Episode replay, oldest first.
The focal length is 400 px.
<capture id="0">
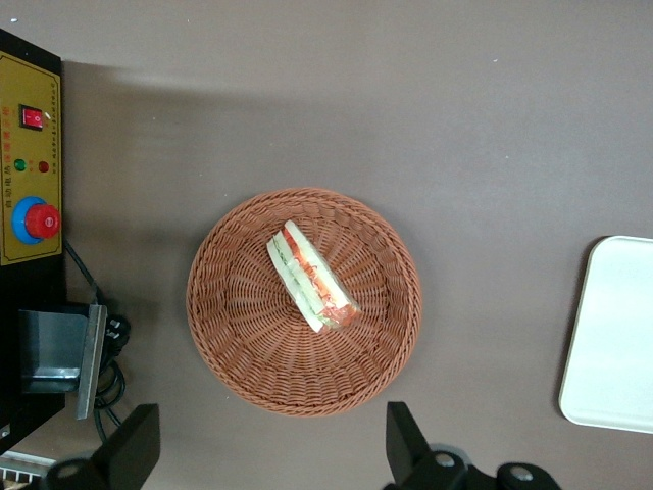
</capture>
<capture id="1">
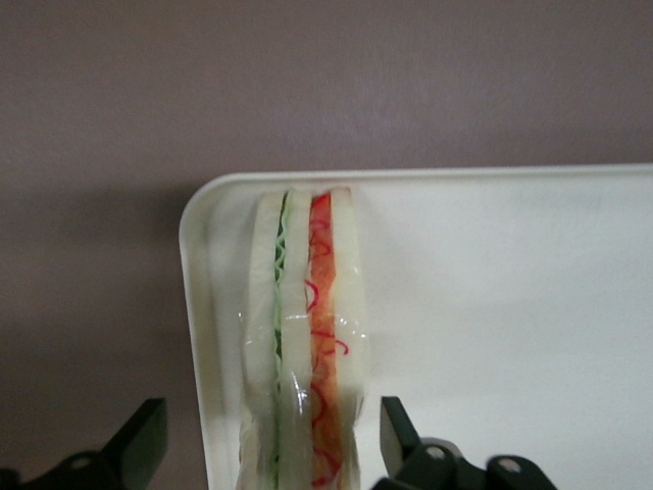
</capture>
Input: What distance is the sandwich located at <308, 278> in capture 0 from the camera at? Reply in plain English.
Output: It's roughly 43.8 cm from the lens.
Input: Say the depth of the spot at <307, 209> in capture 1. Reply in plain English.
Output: About 21.0 cm from the camera.
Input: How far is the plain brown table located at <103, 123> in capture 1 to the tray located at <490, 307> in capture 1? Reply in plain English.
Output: Roughly 24.0 cm.
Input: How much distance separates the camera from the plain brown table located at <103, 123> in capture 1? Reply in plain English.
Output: The depth is 20.6 cm.
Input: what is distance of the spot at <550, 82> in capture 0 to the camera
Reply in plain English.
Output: 49.5 cm, roughly.
